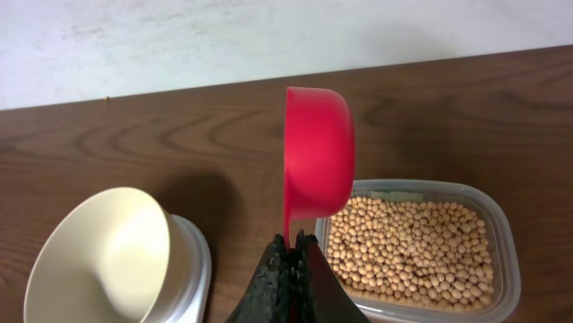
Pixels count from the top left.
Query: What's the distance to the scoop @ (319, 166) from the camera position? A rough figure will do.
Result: 9 cm
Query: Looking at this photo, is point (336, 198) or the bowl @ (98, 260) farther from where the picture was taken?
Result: the bowl @ (98, 260)
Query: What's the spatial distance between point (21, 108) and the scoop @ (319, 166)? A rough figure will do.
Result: 83 cm
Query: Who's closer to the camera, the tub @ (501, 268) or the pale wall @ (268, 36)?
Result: the tub
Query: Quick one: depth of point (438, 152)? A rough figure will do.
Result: 35 cm
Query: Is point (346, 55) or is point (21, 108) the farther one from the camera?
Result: point (21, 108)
